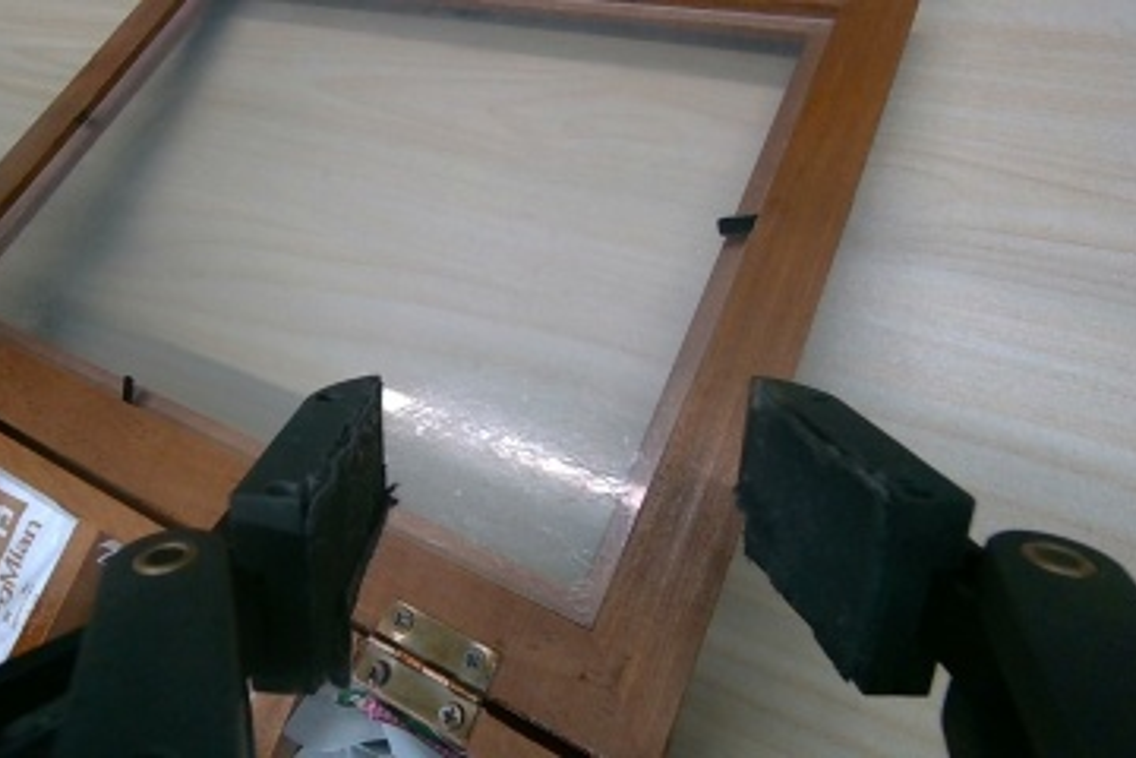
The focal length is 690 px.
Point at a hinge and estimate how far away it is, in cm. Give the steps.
Pixel: (424, 667)
Endpoints: (366, 639), (480, 701)
Apparent span = sqrt((480 - 366)**2 + (701 - 639)**2) = 130 px
Actual span ~ 2.4 cm
Distance = focal length * actual span / apparent span = 690 * 2.4 / 130 = 12.7 cm
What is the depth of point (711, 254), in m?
0.182
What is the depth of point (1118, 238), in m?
0.154
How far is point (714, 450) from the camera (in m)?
0.129
